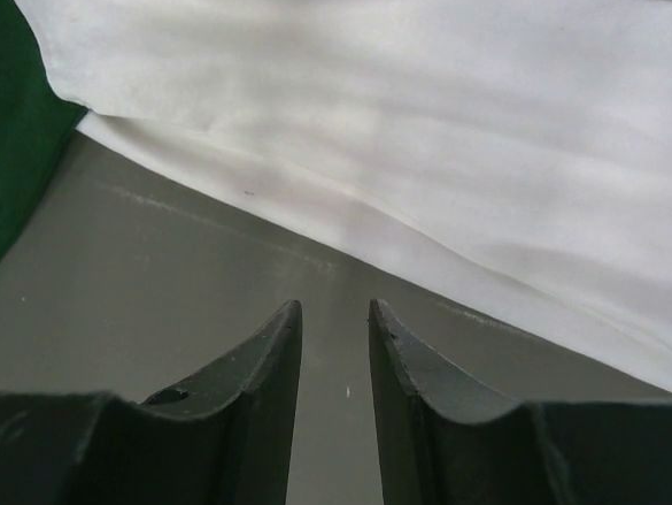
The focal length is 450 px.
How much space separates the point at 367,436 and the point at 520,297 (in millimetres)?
107

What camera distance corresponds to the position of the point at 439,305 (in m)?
0.217

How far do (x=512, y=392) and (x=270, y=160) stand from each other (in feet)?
0.532

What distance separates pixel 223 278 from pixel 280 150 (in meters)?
0.073

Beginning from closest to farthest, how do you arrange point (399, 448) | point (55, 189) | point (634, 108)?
point (399, 448)
point (634, 108)
point (55, 189)

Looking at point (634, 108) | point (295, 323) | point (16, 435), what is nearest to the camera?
point (16, 435)

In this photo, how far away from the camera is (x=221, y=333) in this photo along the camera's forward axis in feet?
0.768

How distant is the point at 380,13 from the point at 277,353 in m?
0.143

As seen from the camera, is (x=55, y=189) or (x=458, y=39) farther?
(x=55, y=189)

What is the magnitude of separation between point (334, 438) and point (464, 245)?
0.123m

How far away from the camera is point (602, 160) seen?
18.2 centimetres

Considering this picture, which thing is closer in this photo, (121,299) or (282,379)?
(282,379)

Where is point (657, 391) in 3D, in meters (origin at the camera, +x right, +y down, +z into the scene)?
(0.155, 0.067, 0.212)

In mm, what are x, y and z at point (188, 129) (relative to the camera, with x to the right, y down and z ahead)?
(-66, -55, 202)

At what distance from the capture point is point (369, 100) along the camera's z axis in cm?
18.6

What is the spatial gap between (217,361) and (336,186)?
12.5 cm

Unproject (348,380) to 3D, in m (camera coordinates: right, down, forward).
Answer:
(0.007, 0.065, 0.231)

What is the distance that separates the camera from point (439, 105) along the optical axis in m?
0.183

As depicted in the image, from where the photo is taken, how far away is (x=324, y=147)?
196mm

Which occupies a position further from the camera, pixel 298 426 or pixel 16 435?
pixel 298 426

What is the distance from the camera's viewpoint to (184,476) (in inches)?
1.82

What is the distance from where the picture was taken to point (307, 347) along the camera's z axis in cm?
23.0

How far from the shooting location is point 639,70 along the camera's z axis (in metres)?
0.169
